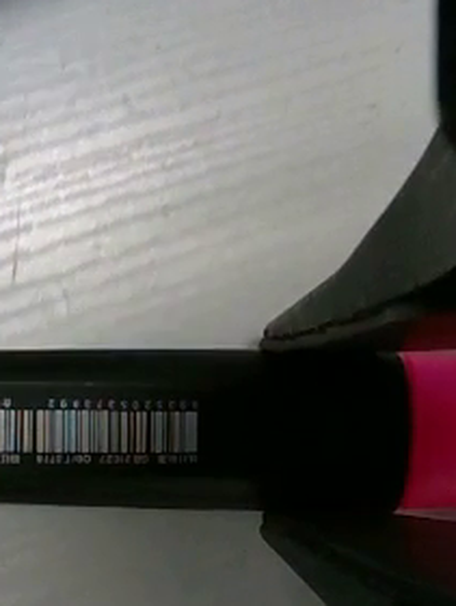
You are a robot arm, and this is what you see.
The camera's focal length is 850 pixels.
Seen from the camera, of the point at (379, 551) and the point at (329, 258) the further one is the point at (329, 258).
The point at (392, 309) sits 9.2 cm from the camera.
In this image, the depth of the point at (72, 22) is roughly 15.1 cm.
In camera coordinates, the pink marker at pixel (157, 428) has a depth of 13.2 cm.
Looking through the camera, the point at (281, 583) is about 14.7 cm away.
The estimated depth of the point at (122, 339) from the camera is 14.6 cm.
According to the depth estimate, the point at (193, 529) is 14.4 cm from the camera.
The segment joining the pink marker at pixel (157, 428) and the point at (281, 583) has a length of 3.9 cm.
